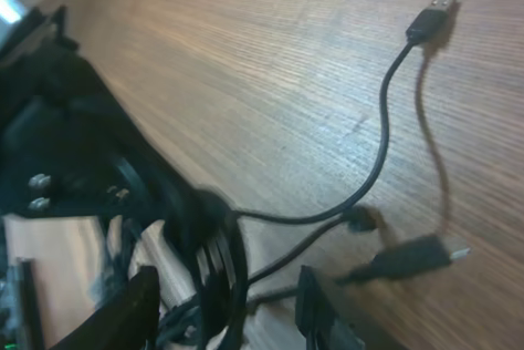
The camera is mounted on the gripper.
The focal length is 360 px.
from the fingertips, is the USB plug @ <427, 26> under 30cm away
Reply YES or NO. Answer: YES
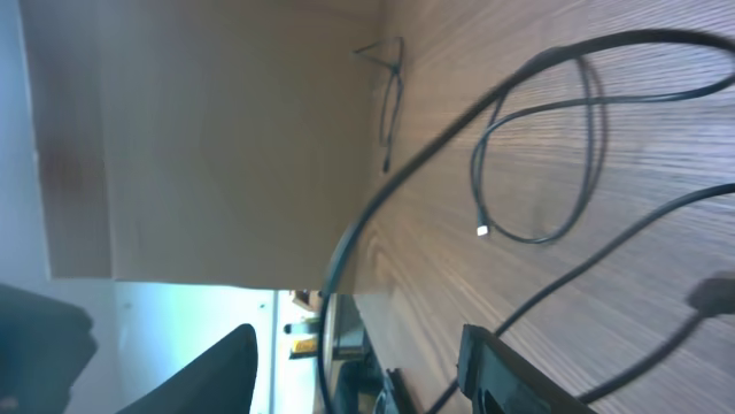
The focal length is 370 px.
from the fingertips, is the plug @ <710, 299> under 41cm away
Reply YES or NO. Answer: YES
